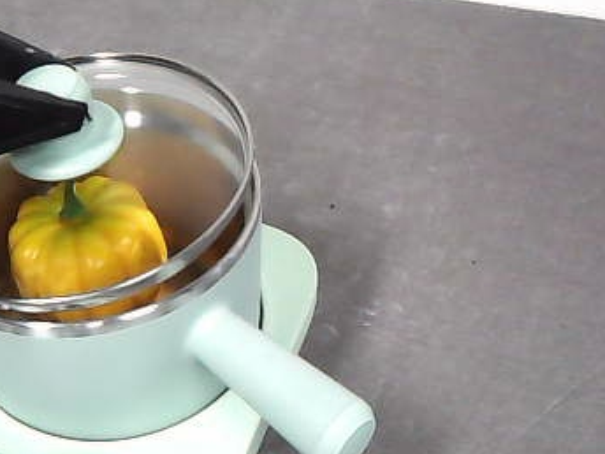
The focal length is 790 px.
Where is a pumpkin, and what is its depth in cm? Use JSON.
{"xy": [85, 238], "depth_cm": 38.4}
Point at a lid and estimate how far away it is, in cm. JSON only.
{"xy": [192, 120], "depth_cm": 38.0}
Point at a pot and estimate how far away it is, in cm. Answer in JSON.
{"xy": [113, 377], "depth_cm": 33.5}
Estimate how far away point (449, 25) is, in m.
0.686
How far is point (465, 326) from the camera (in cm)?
47.8
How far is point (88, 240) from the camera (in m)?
0.384
